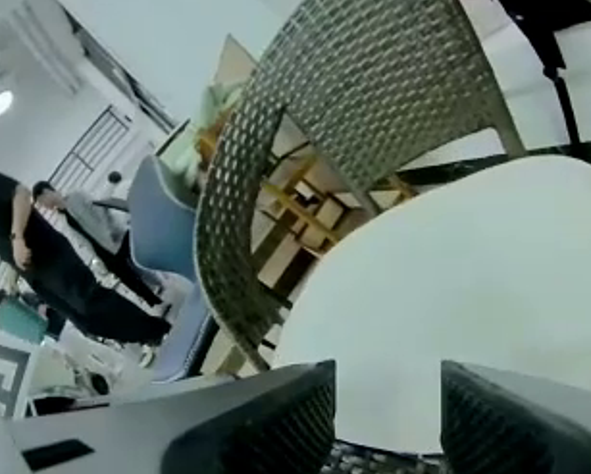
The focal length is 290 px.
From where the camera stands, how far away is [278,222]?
168.3 cm

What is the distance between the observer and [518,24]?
1.006ft

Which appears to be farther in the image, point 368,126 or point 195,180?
point 195,180

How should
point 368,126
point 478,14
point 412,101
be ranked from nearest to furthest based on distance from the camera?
point 412,101 < point 368,126 < point 478,14

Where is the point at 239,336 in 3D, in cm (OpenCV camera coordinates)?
(-7.5, 12.7, 38.0)

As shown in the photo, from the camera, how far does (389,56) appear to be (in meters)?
0.292

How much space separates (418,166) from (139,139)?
262.90 inches

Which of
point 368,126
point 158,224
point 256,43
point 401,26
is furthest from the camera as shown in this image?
point 256,43

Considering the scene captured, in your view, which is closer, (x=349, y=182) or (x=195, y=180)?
(x=349, y=182)

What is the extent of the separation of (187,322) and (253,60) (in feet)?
3.290

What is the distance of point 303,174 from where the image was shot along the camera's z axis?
71.3 centimetres

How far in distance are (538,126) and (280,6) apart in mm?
844

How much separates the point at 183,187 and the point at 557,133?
0.987 m

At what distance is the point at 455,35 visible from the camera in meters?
0.222

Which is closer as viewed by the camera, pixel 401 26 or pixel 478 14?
pixel 401 26

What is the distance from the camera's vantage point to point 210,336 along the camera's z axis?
68.5cm

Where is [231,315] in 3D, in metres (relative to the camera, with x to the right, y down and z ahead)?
(-0.086, 0.102, 0.393)

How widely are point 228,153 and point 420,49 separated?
0.304 m

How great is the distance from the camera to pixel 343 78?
0.347 metres

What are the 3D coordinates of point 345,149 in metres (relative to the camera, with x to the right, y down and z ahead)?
(0.067, -0.125, 0.399)

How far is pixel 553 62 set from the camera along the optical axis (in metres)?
0.332

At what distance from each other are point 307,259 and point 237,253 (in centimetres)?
103.3

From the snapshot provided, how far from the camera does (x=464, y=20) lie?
0.209 meters
